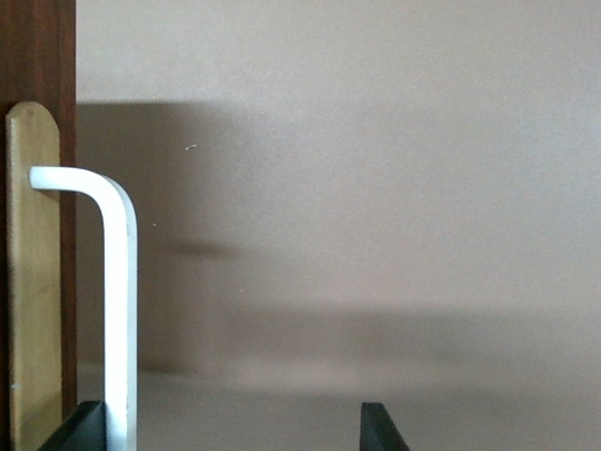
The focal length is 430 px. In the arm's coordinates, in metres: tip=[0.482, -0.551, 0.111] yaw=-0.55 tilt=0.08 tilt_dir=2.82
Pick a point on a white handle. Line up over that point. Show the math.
White handle: at (122, 313)
Going straight down, the gripper lands at: (261, 325)
Gap right in the picture ≈ -0.033 m
Gap up in the picture ≈ 0.044 m
Picture right, in the arm's axes = (cos(yaw), sin(yaw)) = (cos(-0.55), sin(-0.55)) = (0.853, -0.523)
Picture up, in the arm's axes = (-sin(yaw), cos(yaw)) = (0.523, 0.853)
Move = gap right * picture right + gap up * picture up = -0.033 * (0.853, -0.523) + 0.044 * (0.523, 0.853) = (-0.005, 0.055) m
Target = tip + move = (0.482, -0.551) + (-0.005, 0.055) = (0.477, -0.496) m
Distance to move = sqrt((-0.005)^2 + 0.055^2) = 0.055 m
Lined up before moving (within 0.02 m)? 0.055 >= 0.02, so no
